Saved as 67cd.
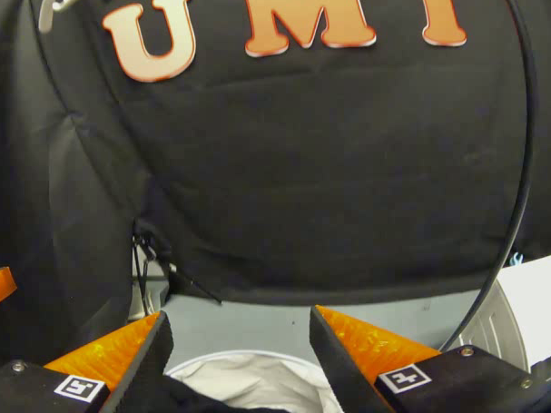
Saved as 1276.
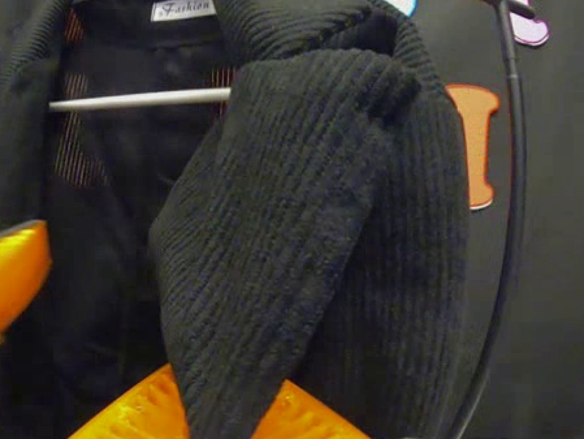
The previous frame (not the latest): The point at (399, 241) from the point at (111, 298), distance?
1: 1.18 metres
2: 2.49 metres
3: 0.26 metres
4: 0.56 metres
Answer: 1
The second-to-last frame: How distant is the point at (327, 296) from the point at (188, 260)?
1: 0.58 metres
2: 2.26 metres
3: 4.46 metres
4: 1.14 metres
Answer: 1
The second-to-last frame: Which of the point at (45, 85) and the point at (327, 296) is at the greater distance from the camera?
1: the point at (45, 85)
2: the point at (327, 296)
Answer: 2
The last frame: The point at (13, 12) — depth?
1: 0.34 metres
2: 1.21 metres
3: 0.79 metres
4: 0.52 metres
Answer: 3
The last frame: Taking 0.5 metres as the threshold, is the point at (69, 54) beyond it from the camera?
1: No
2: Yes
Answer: 1
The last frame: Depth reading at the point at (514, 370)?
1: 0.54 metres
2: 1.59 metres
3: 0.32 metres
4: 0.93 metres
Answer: 4
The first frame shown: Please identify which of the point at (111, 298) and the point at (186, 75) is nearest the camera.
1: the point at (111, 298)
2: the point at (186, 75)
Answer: 2
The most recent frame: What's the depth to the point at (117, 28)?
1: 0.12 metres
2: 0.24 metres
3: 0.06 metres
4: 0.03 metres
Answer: 2
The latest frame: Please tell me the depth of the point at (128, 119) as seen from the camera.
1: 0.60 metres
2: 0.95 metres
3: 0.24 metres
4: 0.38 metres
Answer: 3
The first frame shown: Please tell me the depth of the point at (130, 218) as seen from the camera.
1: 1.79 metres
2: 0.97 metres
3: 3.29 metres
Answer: 2
